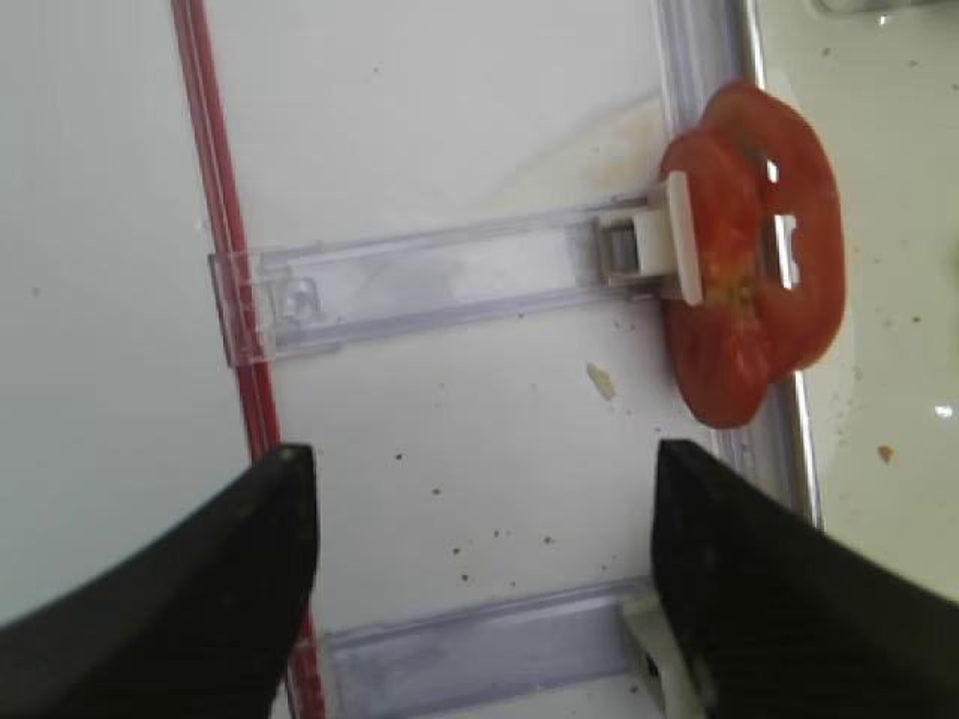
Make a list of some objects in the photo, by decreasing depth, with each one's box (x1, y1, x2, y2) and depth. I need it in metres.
- clear plastic strip: [324, 580, 653, 719]; 0.272 m
- clear plastic strip: [653, 0, 740, 135]; 0.264 m
- red strip: [171, 0, 325, 719]; 0.260 m
- clear plastic strip: [211, 196, 649, 365]; 0.257 m
- white plastic clip: [620, 598, 706, 719]; 0.235 m
- white plastic clip: [601, 172, 703, 306]; 0.221 m
- red tomato slice: [661, 82, 845, 428]; 0.210 m

